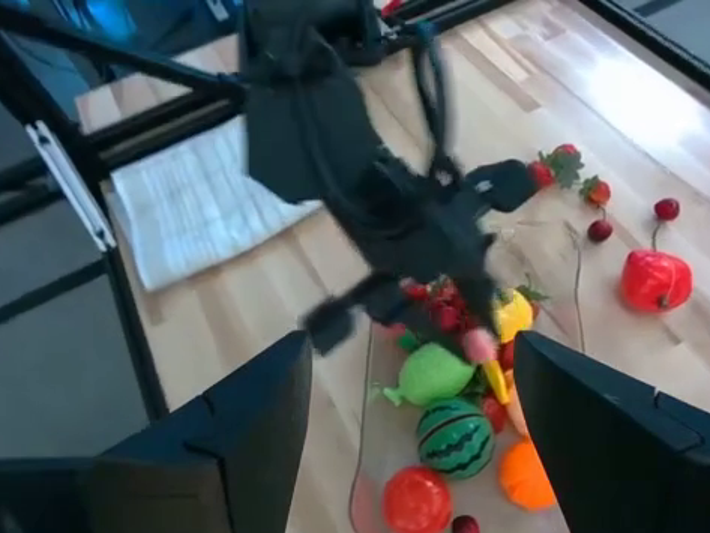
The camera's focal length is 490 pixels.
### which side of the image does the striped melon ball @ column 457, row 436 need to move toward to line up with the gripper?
left

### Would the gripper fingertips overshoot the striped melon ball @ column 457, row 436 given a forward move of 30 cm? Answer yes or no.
yes

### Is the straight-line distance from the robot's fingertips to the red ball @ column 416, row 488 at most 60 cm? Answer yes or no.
yes

